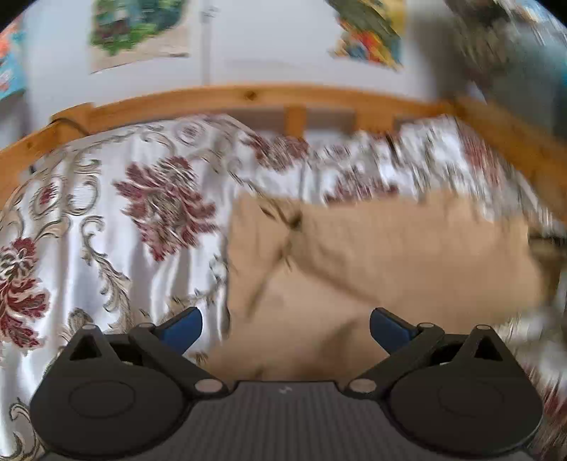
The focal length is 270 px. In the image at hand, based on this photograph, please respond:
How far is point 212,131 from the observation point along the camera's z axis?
1.531 ft

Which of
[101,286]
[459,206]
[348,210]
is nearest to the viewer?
[101,286]

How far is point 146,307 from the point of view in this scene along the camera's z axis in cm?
22.9

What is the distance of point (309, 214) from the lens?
36.0cm

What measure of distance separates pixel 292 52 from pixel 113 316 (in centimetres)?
65.9

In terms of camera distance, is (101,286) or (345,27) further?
(345,27)

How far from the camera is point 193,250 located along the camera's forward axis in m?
0.32

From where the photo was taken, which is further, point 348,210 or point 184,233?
point 348,210

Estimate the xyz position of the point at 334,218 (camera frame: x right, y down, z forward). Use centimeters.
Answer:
(6.5, -3.8, 36.1)

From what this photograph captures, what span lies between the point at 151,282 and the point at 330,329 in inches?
7.69

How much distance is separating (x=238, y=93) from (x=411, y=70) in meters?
0.54

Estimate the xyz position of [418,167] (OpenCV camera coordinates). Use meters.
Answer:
(0.287, -0.171, 0.506)

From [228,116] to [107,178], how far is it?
0.33 m

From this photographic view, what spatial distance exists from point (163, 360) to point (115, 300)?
0.18 metres

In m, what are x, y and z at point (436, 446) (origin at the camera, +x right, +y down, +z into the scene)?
(0.030, 0.040, 0.034)

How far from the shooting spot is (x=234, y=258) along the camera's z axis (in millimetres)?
324

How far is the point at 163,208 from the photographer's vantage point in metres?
0.32

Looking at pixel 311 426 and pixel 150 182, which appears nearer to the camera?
pixel 311 426

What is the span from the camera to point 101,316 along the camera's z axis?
181 millimetres

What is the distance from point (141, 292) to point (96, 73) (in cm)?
58.1

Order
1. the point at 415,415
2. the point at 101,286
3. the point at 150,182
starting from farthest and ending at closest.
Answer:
1. the point at 150,182
2. the point at 101,286
3. the point at 415,415

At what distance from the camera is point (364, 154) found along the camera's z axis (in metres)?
0.55

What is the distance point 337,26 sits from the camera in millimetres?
496
